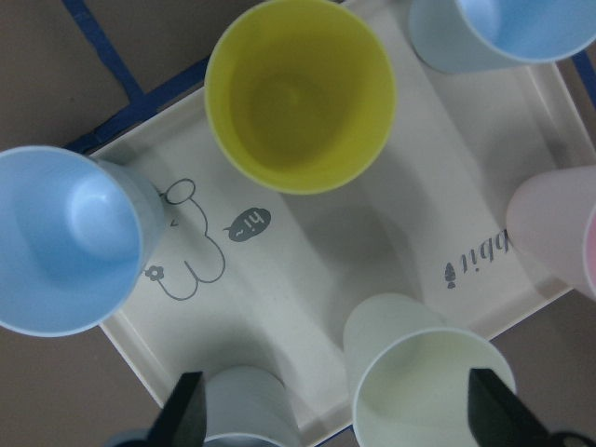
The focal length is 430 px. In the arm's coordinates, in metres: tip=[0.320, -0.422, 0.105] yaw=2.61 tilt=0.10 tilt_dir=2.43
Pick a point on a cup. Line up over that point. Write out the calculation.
Cup: at (411, 360)
Spot straight below the gripper: (304, 294)
Error right in the image ≈ 0.065 m
Error up in the image ≈ -0.043 m
Image right, in the arm's axes = (cos(yaw), sin(yaw)) = (cos(2.61), sin(2.61)) = (-0.862, 0.507)
Image up, in the arm's axes = (-sin(yaw), cos(yaw)) = (-0.507, -0.862)
Move = error right × image right + error up × image up = 0.065 × (-0.862, 0.507) + (-0.043) × (-0.507, -0.862) = (-0.034, 0.070) m
Target = tip + move = (0.320, -0.422) + (-0.034, 0.070) = (0.286, -0.352) m
Length of the move = √((-0.034)² + 0.070²) = 0.078 m
Lined up to begin with (within 0.02 m)? 0.078 ≥ 0.02, so no
